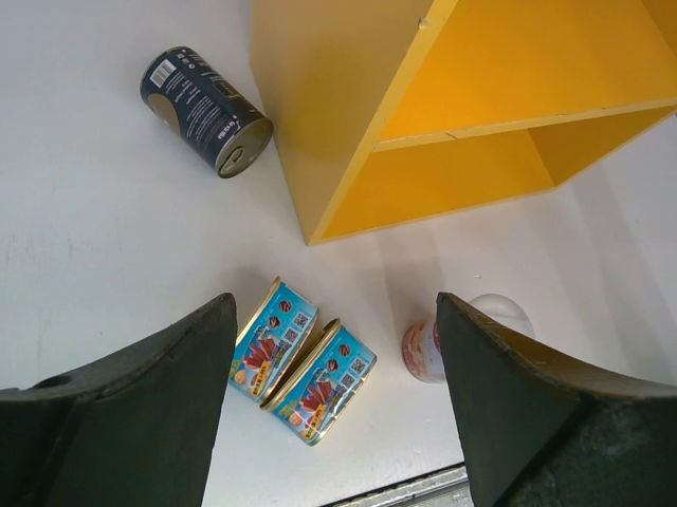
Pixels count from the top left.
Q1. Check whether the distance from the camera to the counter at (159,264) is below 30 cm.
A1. No.

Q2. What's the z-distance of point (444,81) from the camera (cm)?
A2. 29.0 cm.

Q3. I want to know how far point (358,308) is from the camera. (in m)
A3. 0.422 m.

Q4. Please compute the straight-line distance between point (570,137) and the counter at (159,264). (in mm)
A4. 484 mm.

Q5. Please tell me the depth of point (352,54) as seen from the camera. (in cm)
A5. 23.7 cm.

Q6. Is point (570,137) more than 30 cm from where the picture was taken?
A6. Yes.

